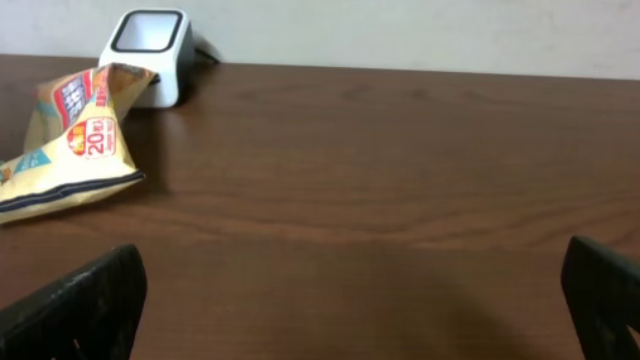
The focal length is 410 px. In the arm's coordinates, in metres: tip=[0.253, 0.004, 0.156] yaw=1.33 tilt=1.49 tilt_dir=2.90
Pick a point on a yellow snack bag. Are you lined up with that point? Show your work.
Yellow snack bag: pixel (75, 168)
Spot straight below the gripper: below the image
Offset right in the image ≈ -0.202 m
Offset up in the image ≈ 0.184 m
Image right, in the arm's axes = (cos(yaw), sin(yaw)) = (cos(1.33), sin(1.33)) = (0.238, 0.971)
Image up, in the arm's axes = (-sin(yaw), cos(yaw)) = (-0.971, 0.238)
Move = offset right · image right + offset up · image up = -0.202 · (0.238, 0.971) + 0.184 · (-0.971, 0.238) = (-0.227, -0.152) m
Target = tip + move = (0.253, 0.004) + (-0.227, -0.152) = (0.026, -0.148) m
Length of the move = √((-0.227)² + (-0.152)²) = 0.273 m
Lined up (within 0.02 m)? 0.273 ≥ 0.02, so no
